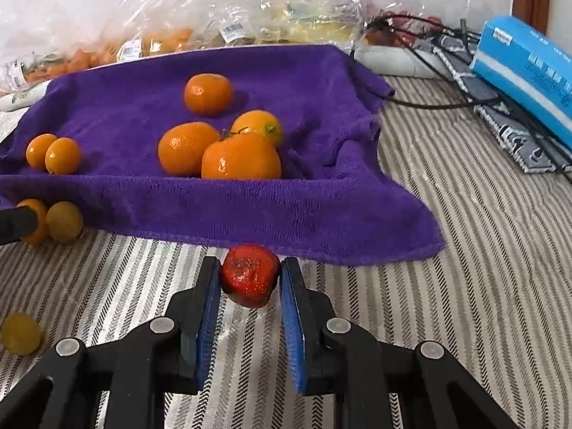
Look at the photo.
4 cm wide hole, the small red fruit at (250, 266) pass or not
Format: JSON Answer: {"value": true}
Is it the purple terry towel or the small red fruit at (250, 266) that's farther from the camera? Format: JSON Answer: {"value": "purple terry towel"}
need distance the purple terry towel at (335, 209) to the small red fruit at (250, 266)
(in centimeters) Format: JSON Answer: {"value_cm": 5.1}
